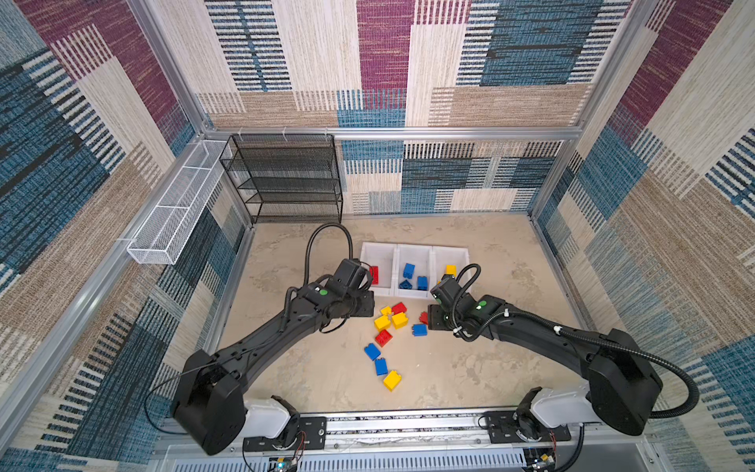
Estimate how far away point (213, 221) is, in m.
1.020
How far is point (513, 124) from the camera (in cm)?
96.3
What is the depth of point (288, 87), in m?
0.856
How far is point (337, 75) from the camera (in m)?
0.832
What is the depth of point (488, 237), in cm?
114.8
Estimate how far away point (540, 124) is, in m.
0.964
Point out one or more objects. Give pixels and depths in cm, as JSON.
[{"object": "red lego", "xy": [400, 308], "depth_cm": 95.2}, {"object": "yellow lego", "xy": [393, 379], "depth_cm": 81.0}, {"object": "white wire mesh basket", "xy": [162, 239], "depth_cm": 71.2}, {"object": "black wire mesh shelf", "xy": [277, 178], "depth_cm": 111.3}]
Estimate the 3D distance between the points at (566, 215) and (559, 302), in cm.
31.3
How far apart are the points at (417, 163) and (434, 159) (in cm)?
6.2
